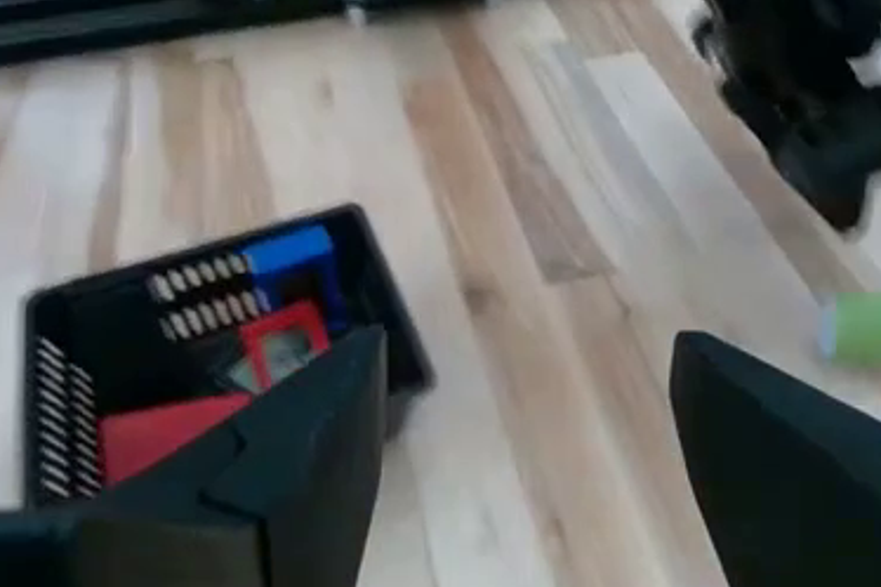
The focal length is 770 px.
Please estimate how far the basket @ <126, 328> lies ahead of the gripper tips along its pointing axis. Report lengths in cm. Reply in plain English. The fingertips would draw level with the basket @ <126, 328> after a forward move of 20.5 centimeters.
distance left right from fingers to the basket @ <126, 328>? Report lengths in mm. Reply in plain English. The lateral move that lines the hand up with the basket @ <126, 328> is 159 millimeters left.
